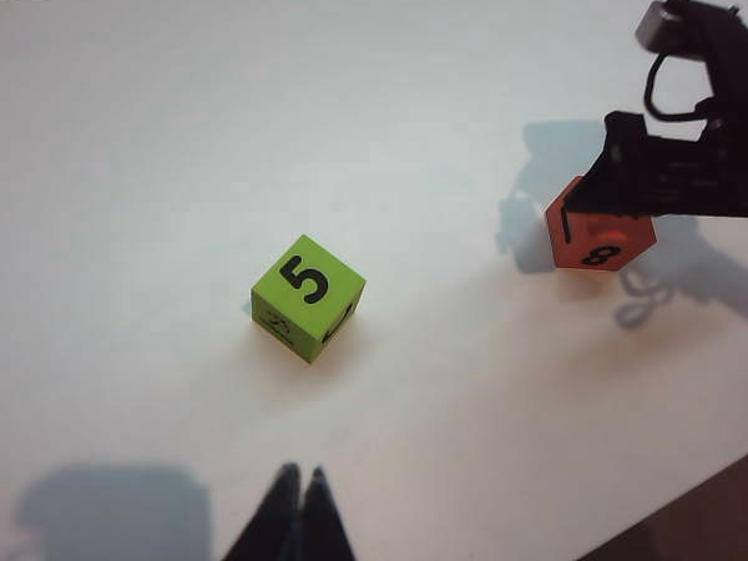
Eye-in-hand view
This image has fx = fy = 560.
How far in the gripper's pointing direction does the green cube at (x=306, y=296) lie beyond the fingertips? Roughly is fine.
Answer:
~22 cm
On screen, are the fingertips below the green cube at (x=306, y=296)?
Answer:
yes
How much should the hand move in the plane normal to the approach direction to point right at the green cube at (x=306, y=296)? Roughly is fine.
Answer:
3 cm left / 10 cm down
